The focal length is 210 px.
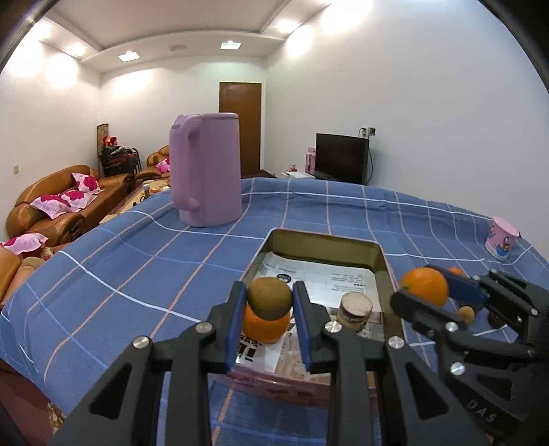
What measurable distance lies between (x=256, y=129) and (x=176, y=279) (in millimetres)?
4409

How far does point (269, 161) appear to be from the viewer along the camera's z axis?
404.2 cm

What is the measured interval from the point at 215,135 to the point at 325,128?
2.212 metres

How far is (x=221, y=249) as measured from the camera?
31.3cm

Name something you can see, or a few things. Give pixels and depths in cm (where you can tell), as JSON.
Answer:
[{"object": "pink cup", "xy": [501, 236]}, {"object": "pink tin tray", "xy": [322, 242], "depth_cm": 27.4}, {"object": "round snack", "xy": [355, 308], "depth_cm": 17.3}, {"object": "blue checked cloth", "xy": [136, 260], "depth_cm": 26.9}, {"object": "orange", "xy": [264, 326], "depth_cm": 15.8}, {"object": "brown kiwi", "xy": [270, 298], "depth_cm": 11.0}]

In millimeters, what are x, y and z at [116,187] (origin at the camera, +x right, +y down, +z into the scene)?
(-2120, -656, 2307)

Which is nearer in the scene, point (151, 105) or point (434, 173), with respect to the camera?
point (434, 173)

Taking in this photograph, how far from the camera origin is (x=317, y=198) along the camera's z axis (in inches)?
17.97

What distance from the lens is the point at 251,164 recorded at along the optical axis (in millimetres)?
4329

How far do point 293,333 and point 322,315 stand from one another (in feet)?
0.367

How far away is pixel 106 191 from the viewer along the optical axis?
7.088ft

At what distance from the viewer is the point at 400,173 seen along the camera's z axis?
1.298 m

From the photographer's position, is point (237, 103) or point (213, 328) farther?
point (237, 103)

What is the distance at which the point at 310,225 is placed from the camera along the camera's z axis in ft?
1.318

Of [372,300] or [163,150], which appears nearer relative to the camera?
[372,300]

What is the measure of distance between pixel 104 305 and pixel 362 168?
1764mm

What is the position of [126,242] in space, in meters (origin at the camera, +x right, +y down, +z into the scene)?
(-0.241, 0.013, 0.297)

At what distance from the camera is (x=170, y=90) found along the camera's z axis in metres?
3.055
